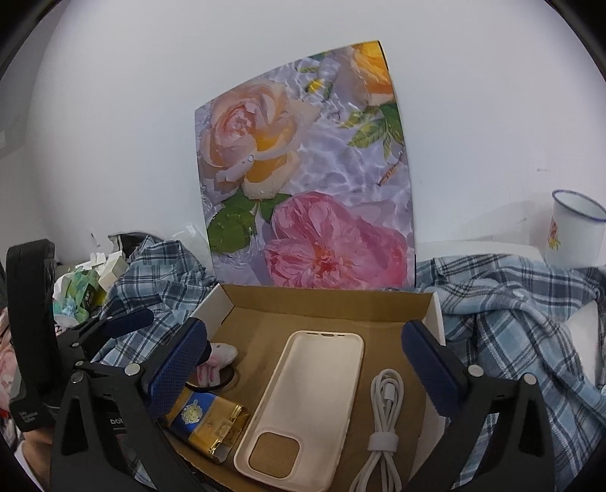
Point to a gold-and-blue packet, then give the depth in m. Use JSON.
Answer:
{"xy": [208, 420], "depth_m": 0.141}

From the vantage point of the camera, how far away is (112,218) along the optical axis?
1.952 feet

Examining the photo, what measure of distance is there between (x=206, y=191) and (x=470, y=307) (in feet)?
1.205

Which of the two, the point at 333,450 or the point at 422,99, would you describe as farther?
the point at 422,99

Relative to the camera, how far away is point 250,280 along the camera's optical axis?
1.095ft

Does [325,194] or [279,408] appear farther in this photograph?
[325,194]

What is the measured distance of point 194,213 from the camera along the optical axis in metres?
0.453

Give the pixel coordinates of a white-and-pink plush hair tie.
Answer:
[217,357]

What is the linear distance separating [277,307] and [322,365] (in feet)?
0.298

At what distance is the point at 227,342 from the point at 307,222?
167mm

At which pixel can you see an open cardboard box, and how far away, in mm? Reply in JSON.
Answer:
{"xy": [325, 294], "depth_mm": 222}

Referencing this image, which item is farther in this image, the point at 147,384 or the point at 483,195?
the point at 483,195

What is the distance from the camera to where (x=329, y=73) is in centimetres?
20.9

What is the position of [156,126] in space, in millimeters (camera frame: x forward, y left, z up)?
(373, 314, 272)

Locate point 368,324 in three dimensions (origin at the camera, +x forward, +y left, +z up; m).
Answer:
(0.213, -0.064, -0.070)

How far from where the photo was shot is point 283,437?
13.7cm

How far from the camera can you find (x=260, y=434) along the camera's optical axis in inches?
5.54

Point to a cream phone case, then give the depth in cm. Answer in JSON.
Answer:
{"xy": [307, 400], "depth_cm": 16.2}

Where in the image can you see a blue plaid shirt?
(511, 302)

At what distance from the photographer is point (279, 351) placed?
215mm

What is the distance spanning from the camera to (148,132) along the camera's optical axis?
38.5cm

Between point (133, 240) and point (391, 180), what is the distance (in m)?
0.597

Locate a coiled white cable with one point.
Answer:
(380, 413)
